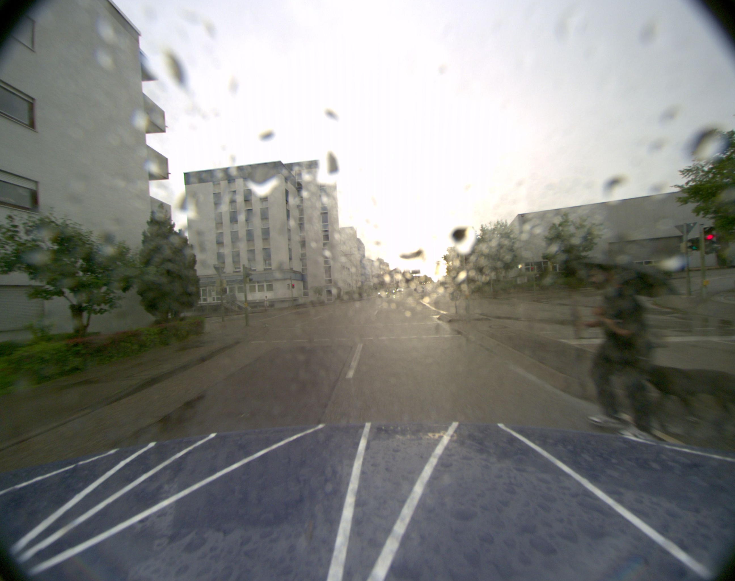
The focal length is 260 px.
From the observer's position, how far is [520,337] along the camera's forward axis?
7507 millimetres

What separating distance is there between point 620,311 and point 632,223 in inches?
1998

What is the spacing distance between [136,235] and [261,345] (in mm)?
8986

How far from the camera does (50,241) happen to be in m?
7.17

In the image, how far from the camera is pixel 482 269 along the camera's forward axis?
4139cm

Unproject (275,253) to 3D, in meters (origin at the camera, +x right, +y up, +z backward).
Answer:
(-12.70, 5.34, -34.93)

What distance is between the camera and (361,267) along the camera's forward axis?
64456 millimetres

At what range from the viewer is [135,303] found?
38.2ft

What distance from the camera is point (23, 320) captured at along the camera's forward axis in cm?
797

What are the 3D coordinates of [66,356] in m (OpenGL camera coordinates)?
(-6.11, -1.28, -5.22)

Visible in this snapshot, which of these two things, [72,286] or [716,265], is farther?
[716,265]

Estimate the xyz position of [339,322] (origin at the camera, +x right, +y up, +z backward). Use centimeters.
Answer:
(-157, -155, -1371)

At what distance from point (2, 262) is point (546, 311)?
66.7 ft

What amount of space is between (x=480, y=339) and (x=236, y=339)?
853cm

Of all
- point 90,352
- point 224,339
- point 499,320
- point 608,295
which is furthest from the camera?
point 499,320

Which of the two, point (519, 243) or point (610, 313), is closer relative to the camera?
point (610, 313)

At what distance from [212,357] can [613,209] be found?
5258 cm

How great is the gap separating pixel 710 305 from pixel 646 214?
36182 mm

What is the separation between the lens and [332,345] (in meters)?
7.97

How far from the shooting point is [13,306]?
778cm

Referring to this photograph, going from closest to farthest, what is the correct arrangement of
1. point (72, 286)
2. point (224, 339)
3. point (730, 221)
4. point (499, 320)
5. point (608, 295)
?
1. point (608, 295)
2. point (72, 286)
3. point (224, 339)
4. point (499, 320)
5. point (730, 221)

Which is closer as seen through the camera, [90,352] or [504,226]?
[90,352]

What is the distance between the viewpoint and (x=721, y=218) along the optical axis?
1416cm
